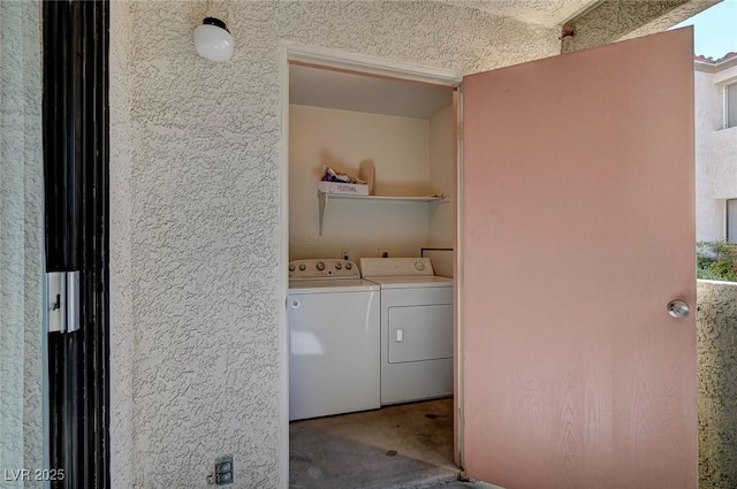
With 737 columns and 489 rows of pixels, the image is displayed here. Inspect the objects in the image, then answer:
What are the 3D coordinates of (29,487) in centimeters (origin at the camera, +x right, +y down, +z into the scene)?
(-76, 55, 72)

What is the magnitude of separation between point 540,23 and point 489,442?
238 cm

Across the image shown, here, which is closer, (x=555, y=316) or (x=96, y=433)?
(x=96, y=433)

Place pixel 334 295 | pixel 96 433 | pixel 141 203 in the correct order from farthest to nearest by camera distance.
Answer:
pixel 334 295, pixel 141 203, pixel 96 433

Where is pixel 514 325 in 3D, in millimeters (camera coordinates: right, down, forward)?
(739, 409, 1633)

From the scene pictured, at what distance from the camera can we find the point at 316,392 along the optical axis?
94.7 inches

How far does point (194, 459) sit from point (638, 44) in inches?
102

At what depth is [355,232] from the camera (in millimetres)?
3352

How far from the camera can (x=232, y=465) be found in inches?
54.9

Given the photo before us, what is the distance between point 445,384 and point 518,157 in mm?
1980

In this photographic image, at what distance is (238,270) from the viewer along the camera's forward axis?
142 centimetres

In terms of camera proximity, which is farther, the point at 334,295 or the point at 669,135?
the point at 334,295

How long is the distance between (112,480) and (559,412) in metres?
1.82

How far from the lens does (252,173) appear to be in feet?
4.73

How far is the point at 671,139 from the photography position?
4.36 ft

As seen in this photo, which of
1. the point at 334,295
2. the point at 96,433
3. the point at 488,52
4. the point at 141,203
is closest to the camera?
the point at 96,433

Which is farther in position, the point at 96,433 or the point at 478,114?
the point at 478,114

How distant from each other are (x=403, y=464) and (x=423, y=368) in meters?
0.86

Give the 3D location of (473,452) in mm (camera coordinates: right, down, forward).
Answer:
(567, 1122, 1733)

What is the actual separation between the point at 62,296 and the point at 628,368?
6.59 feet

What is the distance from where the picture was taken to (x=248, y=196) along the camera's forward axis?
56.4 inches

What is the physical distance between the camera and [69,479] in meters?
0.79

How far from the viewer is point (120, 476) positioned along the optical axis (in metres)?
1.14
